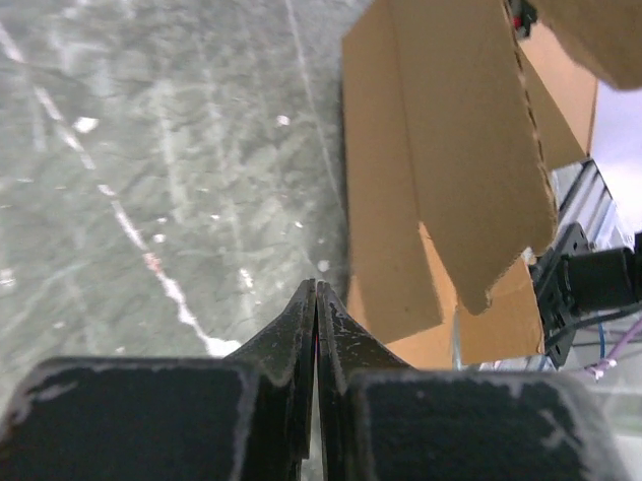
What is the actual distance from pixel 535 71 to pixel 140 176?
0.374 meters

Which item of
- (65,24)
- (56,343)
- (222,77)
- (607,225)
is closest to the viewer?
(56,343)

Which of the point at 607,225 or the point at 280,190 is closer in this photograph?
the point at 280,190

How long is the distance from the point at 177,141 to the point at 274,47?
10.5cm

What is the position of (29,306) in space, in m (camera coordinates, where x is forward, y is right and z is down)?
(0.150, -0.111, 0.025)

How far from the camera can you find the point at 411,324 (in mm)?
190

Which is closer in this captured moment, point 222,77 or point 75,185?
point 75,185

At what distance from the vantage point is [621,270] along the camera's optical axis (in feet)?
1.226

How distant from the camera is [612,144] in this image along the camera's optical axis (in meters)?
0.594

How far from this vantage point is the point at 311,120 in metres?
0.265

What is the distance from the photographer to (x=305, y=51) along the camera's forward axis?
0.278 m

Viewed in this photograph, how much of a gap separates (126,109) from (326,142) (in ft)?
0.409

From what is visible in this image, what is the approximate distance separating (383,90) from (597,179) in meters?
0.552

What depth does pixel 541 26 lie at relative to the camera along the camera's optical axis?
0.420m

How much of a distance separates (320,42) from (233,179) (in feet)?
0.463

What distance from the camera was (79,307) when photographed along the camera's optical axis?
159 millimetres

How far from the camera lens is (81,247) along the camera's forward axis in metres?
0.165

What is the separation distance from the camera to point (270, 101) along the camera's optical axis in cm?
24.8

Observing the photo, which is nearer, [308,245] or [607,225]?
[308,245]

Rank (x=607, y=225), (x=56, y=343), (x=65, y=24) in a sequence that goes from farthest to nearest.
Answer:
(x=607, y=225) → (x=65, y=24) → (x=56, y=343)

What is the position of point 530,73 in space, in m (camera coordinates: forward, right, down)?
(0.384, 0.204, -0.162)

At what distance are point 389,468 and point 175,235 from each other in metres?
0.177

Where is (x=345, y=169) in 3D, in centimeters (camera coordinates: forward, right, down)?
(27.3, 1.7, -4.8)
